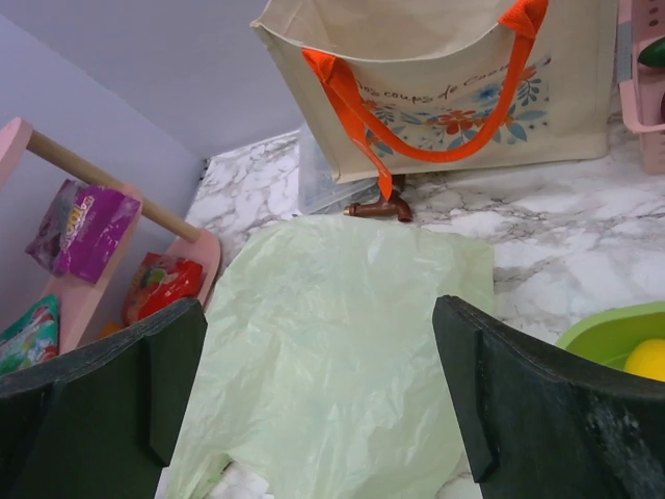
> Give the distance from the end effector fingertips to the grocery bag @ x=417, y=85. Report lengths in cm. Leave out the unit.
29.7
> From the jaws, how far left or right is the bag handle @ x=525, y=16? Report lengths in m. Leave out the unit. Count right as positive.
0.145
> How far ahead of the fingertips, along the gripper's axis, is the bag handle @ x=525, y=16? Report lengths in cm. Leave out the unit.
23.6
